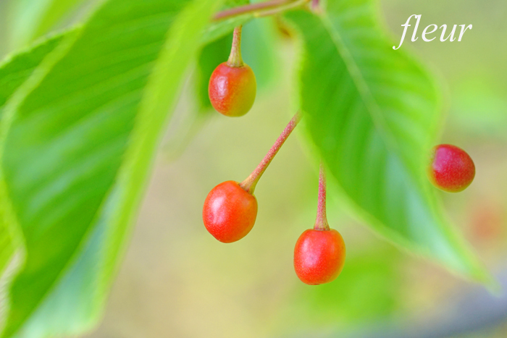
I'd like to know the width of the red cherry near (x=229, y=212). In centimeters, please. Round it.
approximately 1 cm
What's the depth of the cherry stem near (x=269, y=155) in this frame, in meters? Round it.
approximately 0.11 m
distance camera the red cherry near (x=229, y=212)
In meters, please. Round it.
approximately 0.11 m
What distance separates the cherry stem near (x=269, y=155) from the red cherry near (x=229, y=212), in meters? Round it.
approximately 0.01 m
